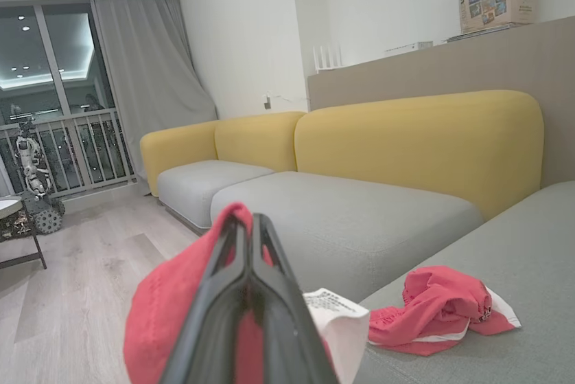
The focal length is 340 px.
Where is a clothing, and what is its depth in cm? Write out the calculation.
Position in the image: (453, 306)
Opposite edges: (425, 267), (449, 347)
Apparent size = sqrt((449 - 425)^2 + (347 - 267)^2) = 84 px
Real size: about 12.7 cm
Distance = focal length * real size / apparent size = 340 * 12.7 / 84 = 51.4 cm
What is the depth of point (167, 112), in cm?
372.7
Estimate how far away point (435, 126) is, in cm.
123.8
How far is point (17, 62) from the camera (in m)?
3.35
